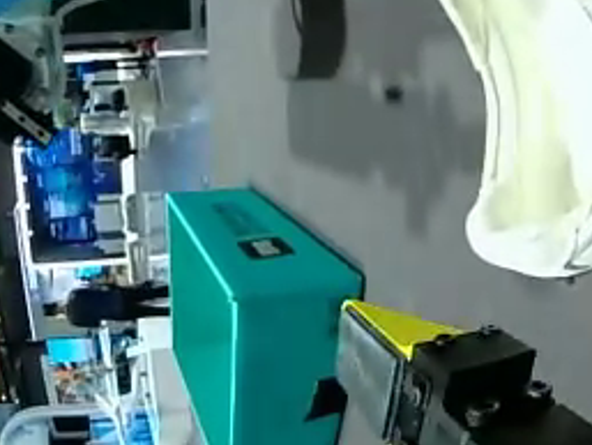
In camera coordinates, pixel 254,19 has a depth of 27.4 inches.
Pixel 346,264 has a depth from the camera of 21.2 inches.
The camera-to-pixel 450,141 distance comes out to 14.4 inches.
